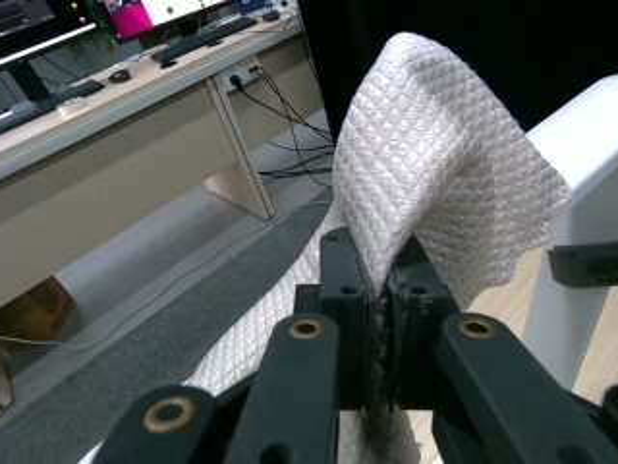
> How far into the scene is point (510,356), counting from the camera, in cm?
6.0 centimeters
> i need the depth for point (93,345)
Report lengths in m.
1.606 meters
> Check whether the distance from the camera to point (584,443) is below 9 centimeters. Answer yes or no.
Yes
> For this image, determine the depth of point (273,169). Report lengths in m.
2.311 meters
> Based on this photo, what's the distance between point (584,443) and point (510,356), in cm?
1.6 centimeters
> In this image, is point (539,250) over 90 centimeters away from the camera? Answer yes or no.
No
